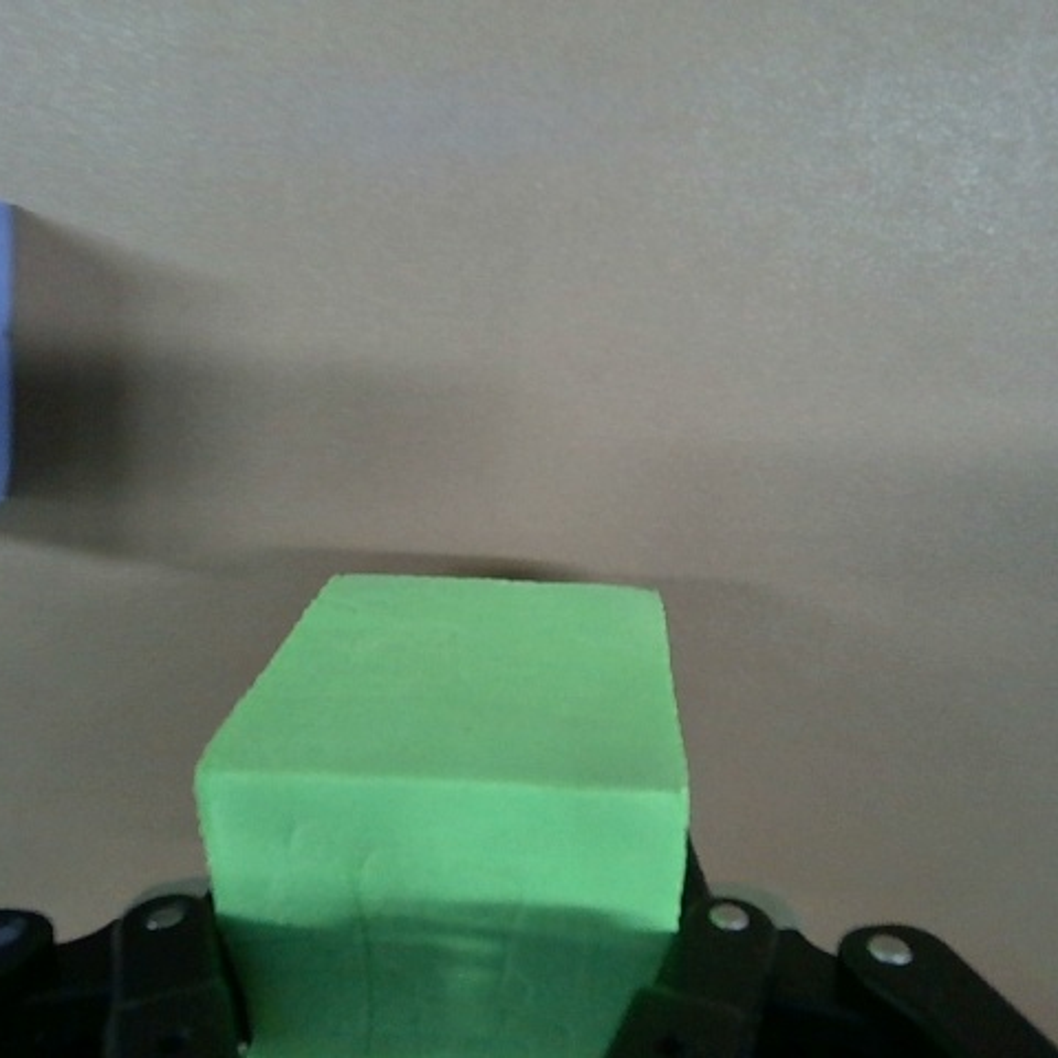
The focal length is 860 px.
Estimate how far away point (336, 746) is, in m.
0.106
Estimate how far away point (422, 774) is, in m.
0.101
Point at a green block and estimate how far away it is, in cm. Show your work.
Location: (444, 787)
Endpoints: (201, 816), (686, 816)
Apparent span = 686 − 201 = 485 px
True span ≈ 5.8 cm
Depth = focal length × true span ÷ apparent span = 860 × 5.8 ÷ 485 = 10.3 cm
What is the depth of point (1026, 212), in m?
0.168
